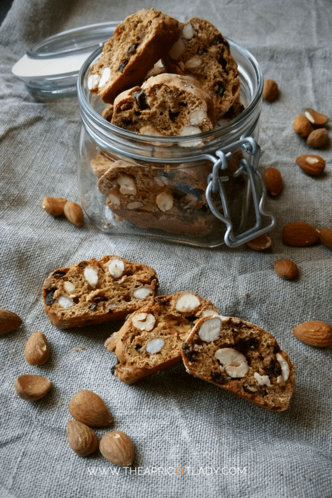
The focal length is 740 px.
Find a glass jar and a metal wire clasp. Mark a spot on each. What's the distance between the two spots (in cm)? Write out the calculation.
Glass jar: at (176, 172), depth ≈ 41.2 cm
Metal wire clasp: at (220, 188), depth ≈ 40.6 cm
Gap across the image ≈ 2.6 cm
Depth gap = 41.2 − 40.6 = 0.6 cm
Straight-line distance = √(gap across the image² + depth gap²) = √(2.6² + 0.6²) = 2.7 cm
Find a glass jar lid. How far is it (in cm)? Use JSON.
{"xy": [61, 59], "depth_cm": 53.4}
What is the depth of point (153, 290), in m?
0.42
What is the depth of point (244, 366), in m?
0.38
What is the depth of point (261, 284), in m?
0.43
